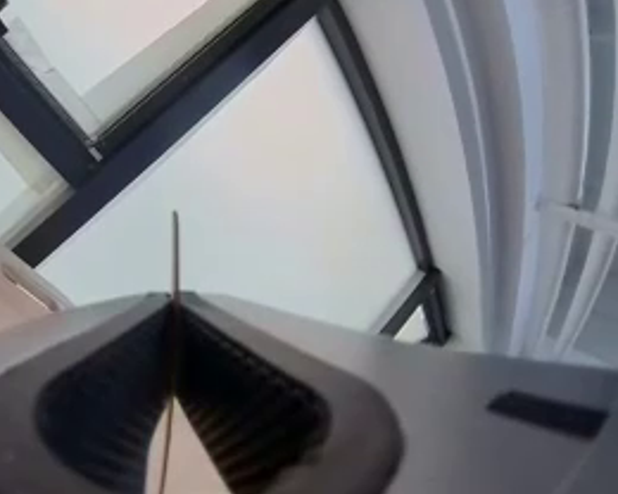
Estimate the true distance between the surface at column 55, row 186 and the surface at column 89, row 281. Reply in plain English.
=> The vector from the surface at column 55, row 186 to the surface at column 89, row 281 has a length of 308 millimeters.
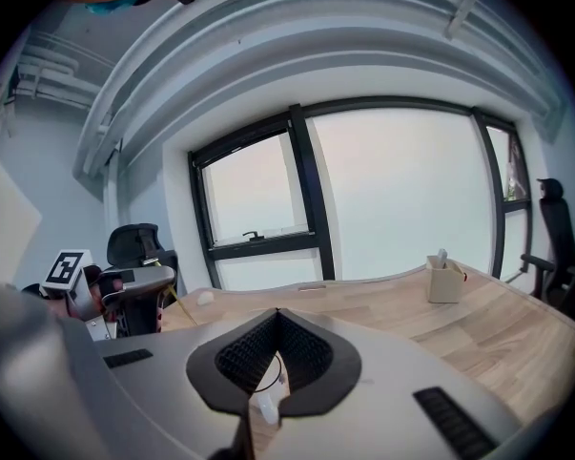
Estimate the true distance between the surface at column 381, row 313 and the surface at column 354, row 249. Reply in plain English.
=> The vector from the surface at column 381, row 313 to the surface at column 354, row 249 has a length of 587 millimeters.
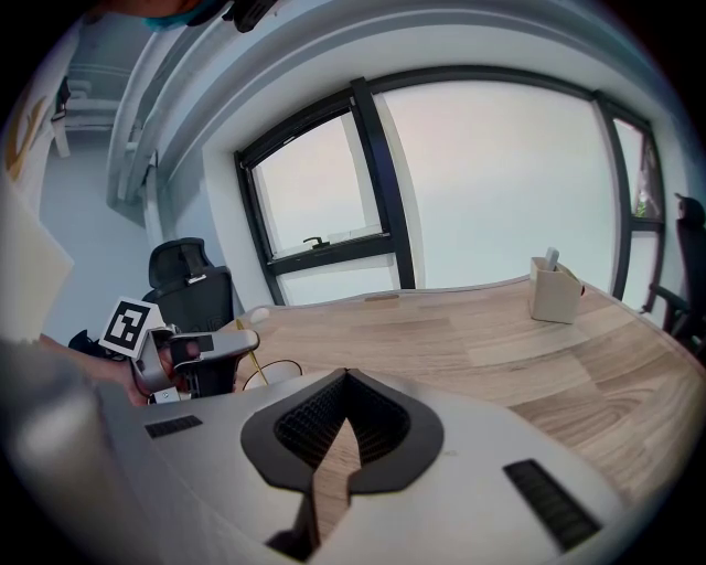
Estimate the true distance between the surface at column 482, row 304 and the surface at column 448, row 375. Reply in plain English.
=> The vector from the surface at column 482, row 304 to the surface at column 448, row 375 has a length of 248 millimeters.
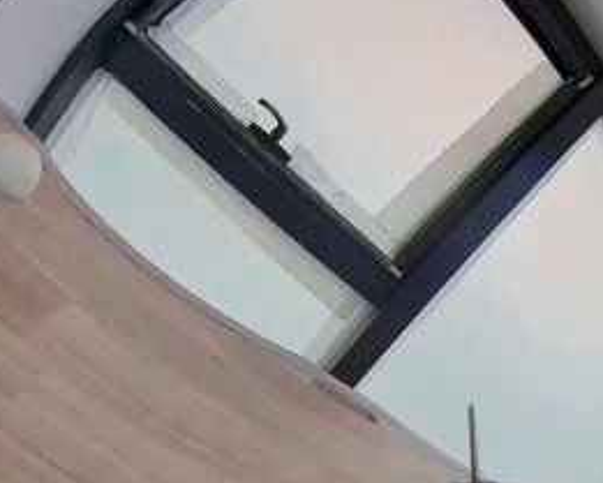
Estimate the true distance between the surface at column 294, row 162 and the surface at column 451, row 167. Reply in plain English.
=> The vector from the surface at column 294, row 162 to the surface at column 451, row 167 has a length of 361 millimeters.
